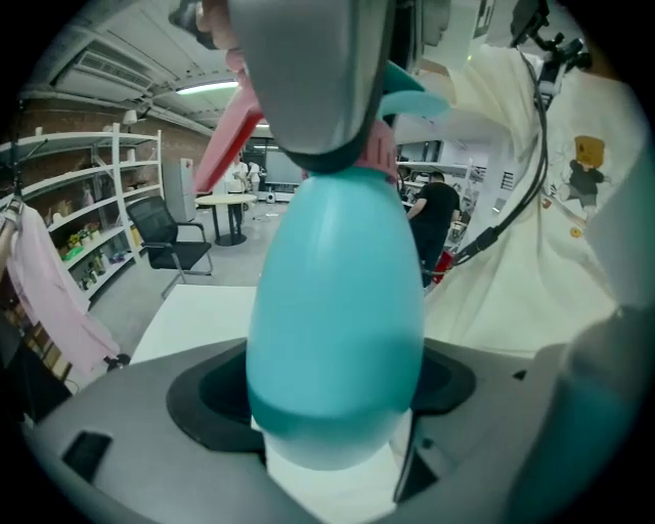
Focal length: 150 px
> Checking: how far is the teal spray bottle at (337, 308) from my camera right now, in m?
0.052 metres.
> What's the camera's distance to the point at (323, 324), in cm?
5.1 centimetres.
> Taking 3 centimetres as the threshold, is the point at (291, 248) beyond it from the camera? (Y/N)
Y
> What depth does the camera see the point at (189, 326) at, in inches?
13.5 inches from the camera.
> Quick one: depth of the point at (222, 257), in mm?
Its depth is about 2142 millimetres.
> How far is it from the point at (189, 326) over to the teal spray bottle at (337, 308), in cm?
Roughly 51.9 centimetres in a straight line.
